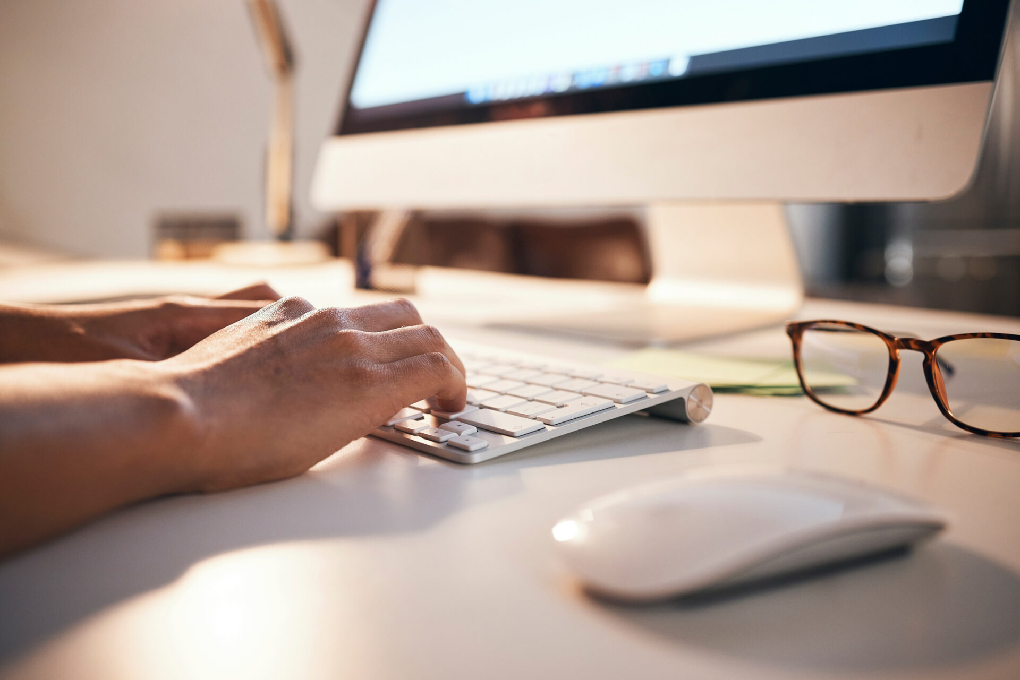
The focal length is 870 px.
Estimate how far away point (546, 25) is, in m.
0.584
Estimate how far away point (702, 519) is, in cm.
23.3
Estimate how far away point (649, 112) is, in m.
0.537
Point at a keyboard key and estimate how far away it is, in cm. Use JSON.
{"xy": [501, 422], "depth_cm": 33.9}
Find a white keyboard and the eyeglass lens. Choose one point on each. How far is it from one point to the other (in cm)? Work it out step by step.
White keyboard: pixel (535, 404), depth ≈ 35.3 cm
Eyeglass lens: pixel (843, 365), depth ≈ 42.8 cm
Gap across the image ≈ 15.5 cm
Depth gap = 42.8 − 35.3 = 7.5 cm
Straight-line distance = √(gap across the image² + depth gap²) = √(15.5² + 7.5²) = 17.2 cm
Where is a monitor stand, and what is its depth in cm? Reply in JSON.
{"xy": [678, 292], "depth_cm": 68.0}
